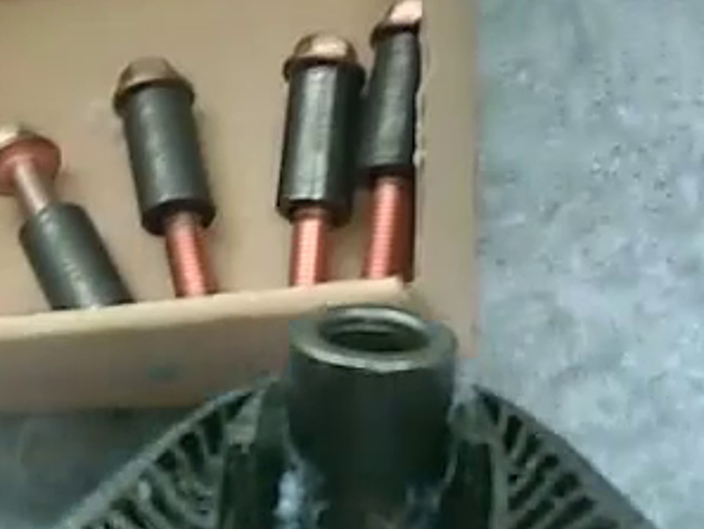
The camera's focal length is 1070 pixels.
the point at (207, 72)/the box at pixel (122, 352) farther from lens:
point at (207, 72)
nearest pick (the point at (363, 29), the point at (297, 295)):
point at (297, 295)
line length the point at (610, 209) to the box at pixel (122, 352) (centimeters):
10.8
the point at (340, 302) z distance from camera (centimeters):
19.1
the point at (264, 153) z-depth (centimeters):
27.0
